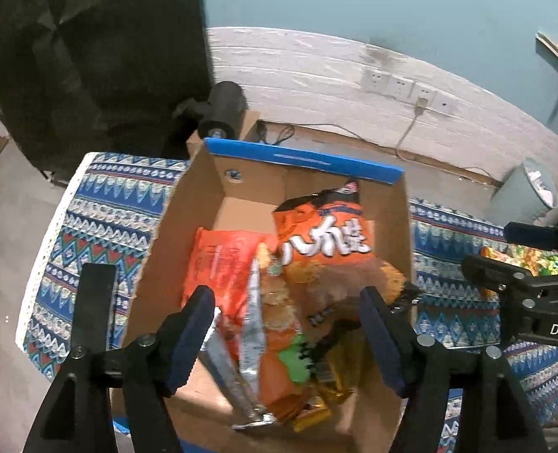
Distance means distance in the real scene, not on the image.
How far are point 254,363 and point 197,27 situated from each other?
0.81 metres

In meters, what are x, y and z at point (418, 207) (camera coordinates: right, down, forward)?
(0.206, -0.028, 0.335)

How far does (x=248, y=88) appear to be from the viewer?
2.623 ft

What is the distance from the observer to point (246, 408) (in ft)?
0.67

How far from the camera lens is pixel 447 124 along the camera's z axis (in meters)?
0.71

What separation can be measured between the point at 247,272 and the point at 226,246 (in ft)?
0.14

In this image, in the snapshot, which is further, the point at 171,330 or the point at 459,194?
the point at 459,194

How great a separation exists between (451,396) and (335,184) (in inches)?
13.04

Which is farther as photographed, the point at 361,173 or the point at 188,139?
the point at 188,139

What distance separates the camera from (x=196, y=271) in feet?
0.88

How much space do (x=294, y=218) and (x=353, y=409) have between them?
0.23 m

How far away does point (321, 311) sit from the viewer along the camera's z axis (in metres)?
0.19

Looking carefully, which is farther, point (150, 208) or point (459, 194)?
point (459, 194)

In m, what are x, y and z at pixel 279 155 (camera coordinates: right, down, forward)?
(0.000, -0.076, 0.265)

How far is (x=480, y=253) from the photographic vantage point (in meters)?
0.32

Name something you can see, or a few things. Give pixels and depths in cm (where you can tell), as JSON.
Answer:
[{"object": "silver packet", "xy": [245, 357], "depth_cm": 19.6}, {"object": "blue patterned cloth", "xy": [105, 208], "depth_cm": 34.1}, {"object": "flat orange pack", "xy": [220, 262], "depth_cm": 25.9}, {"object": "grey bin", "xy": [526, 191]}, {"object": "dark cloth", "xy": [100, 47], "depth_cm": 29.1}, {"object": "small cardboard block", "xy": [249, 128], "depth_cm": 80.7}]

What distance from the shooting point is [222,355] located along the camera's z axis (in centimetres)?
19.8

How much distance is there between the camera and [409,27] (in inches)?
18.67
